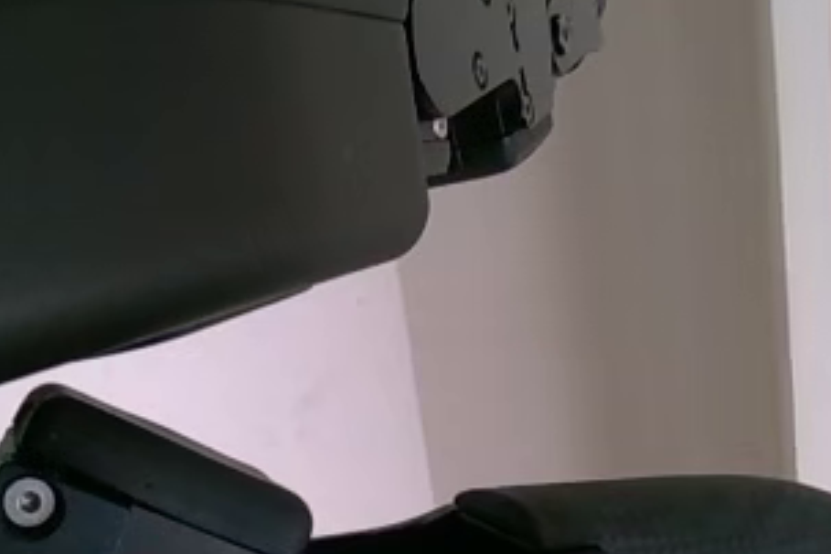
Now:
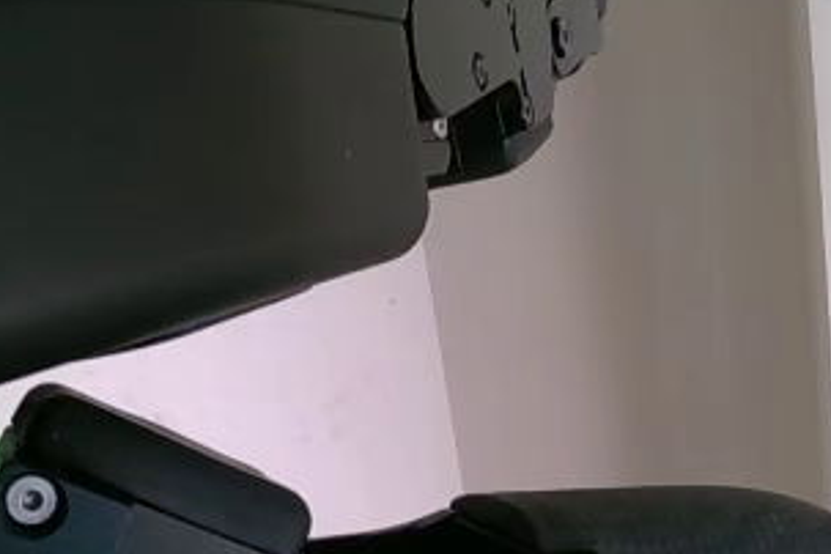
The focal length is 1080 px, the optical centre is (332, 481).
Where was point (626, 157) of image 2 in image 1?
[594, 164]
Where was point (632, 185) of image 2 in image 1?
[599, 191]
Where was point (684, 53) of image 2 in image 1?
[651, 62]
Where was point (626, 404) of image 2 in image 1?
[593, 406]
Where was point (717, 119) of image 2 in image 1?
[683, 128]
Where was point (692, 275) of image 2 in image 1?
[657, 281]
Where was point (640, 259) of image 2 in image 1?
[607, 264]
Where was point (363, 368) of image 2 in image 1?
[333, 372]
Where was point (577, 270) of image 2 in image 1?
[545, 273]
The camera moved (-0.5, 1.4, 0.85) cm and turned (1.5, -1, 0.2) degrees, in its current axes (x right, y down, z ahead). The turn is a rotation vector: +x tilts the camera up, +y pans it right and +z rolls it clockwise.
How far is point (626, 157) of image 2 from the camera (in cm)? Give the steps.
Match in image 1: (594, 164)
Lens distortion: small
With the camera's turn undone = (594, 164) rotated by (-1.5, 1, -0.2) degrees = (611, 192)
Shift in y = 192 - 157 = 35 px
Pixels from centre = 192 - 481 = -289 px
Depth = (focal length · move down - pixels from centre · move ahead) / shift = (1080 · 1.4 - (-289) · 0.85) / 35 = (1512 - (-245.65)) / 35 = 1757.65 / 35 = 50.2 cm
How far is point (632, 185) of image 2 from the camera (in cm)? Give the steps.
Match in image 1: (599, 191)
Lens distortion: small
With the camera's turn undone = (599, 191) rotated by (-1.5, 1, -0.2) degrees = (616, 219)
Shift in y = 219 - 185 = 34 px
Pixels from centre = 219 - 481 = -262 px
Depth = (focal length · move down - pixels from centre · move ahead) / shift = (1080 · 1.4 - (-262) · 0.85) / 34 = (1512 - (-222.7)) / 34 = 1734.7 / 34 = 51.0 cm
